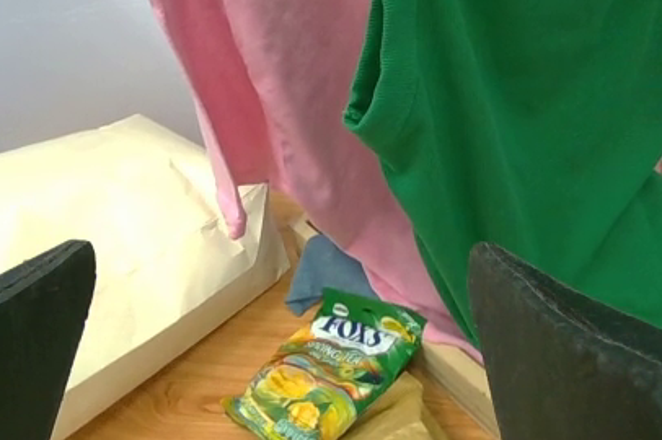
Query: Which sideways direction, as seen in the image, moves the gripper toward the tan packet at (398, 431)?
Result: right
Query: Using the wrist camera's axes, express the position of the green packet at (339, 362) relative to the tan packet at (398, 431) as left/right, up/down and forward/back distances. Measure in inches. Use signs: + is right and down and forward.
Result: (-1.6, -1.4, 2.1)
